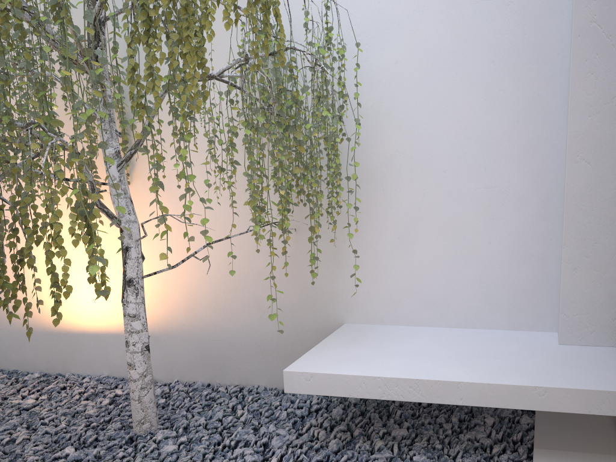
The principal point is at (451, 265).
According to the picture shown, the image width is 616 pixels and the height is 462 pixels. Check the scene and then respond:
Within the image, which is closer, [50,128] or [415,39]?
[50,128]

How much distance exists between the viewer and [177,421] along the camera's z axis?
2592mm

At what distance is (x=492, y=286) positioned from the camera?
2629 mm

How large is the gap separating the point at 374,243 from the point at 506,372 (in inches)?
41.2

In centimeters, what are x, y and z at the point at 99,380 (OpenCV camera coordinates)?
(-217, 72, 314)

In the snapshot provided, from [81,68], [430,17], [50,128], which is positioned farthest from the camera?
[430,17]

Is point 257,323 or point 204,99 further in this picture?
point 257,323

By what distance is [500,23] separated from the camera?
7.86ft

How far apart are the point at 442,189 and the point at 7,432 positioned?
2.46 metres

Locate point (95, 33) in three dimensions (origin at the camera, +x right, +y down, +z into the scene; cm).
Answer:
(-150, -97, 212)

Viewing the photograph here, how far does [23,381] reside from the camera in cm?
315

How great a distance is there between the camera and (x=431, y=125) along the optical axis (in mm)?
2540

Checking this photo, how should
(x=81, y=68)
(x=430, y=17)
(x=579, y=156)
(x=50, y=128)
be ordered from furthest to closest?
(x=430, y=17) > (x=579, y=156) > (x=50, y=128) > (x=81, y=68)

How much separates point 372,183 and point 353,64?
23.7 inches

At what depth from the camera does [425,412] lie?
266 cm

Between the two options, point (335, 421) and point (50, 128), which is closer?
point (50, 128)

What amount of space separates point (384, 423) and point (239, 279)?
3.91 feet

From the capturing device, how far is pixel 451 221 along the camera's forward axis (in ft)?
8.55

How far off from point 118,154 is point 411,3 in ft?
4.97

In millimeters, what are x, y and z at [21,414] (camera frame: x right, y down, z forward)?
(-2272, 795, 2700)

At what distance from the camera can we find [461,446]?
231 centimetres

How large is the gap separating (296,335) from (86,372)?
1.49 meters

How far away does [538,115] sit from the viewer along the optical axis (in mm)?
2438
